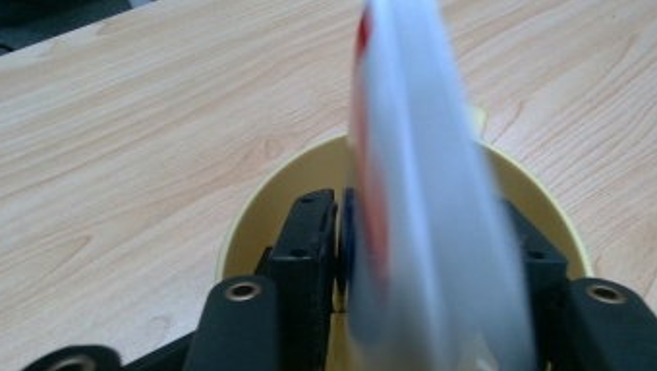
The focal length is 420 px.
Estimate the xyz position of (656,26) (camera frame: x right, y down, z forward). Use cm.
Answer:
(23.5, -11.4, 28.7)

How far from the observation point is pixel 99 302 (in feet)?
0.659

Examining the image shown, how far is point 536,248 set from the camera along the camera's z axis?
78 mm

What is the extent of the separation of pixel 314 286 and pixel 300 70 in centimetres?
22.5

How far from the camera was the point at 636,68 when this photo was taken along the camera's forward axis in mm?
264

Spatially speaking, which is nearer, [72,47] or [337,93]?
[337,93]

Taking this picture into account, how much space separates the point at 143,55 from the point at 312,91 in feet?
0.402

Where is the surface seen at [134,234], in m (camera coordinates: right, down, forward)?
(-0.099, 0.025, 0.220)

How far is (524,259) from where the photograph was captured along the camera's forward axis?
0.243 feet

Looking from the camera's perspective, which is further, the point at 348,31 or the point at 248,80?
the point at 348,31

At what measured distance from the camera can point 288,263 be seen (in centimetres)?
7.7

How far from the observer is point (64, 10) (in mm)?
1439

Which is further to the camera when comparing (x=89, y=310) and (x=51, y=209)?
(x=51, y=209)

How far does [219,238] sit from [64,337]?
7.9cm

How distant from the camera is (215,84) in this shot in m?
0.278

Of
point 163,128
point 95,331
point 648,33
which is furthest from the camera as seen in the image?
point 648,33

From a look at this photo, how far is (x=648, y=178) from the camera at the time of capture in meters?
0.217

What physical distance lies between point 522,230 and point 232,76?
236 millimetres

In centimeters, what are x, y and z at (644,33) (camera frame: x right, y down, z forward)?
(22.3, -10.7, 28.3)

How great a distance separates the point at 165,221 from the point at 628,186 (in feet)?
0.814

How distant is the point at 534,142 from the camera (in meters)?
0.236

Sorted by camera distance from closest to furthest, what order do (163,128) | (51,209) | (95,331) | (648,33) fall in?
(95,331) < (51,209) < (163,128) < (648,33)

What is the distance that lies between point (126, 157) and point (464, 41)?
9.03 inches
